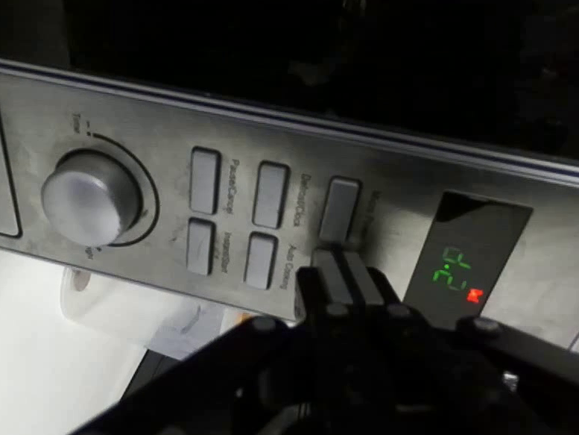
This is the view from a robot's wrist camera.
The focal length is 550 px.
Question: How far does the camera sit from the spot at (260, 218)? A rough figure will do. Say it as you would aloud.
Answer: seventeen centimetres

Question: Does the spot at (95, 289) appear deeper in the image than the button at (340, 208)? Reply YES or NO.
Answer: YES

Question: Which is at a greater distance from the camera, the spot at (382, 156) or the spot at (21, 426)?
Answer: the spot at (21, 426)

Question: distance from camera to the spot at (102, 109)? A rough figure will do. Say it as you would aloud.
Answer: sixteen centimetres

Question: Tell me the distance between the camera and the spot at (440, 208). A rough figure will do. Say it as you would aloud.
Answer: sixteen centimetres

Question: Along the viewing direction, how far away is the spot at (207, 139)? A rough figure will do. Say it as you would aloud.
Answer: sixteen centimetres

